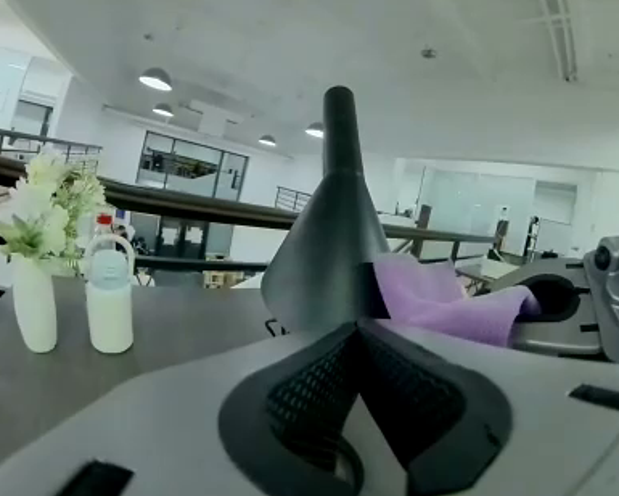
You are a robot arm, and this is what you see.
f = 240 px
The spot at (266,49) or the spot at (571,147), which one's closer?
Closer: the spot at (571,147)
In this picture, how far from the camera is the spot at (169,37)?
Close to 2.92 metres.
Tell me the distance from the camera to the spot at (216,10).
Estimated at 2.39 metres.
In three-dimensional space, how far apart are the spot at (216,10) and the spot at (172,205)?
Approximately 3.64 metres.
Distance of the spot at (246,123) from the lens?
It's about 5.99 metres away.
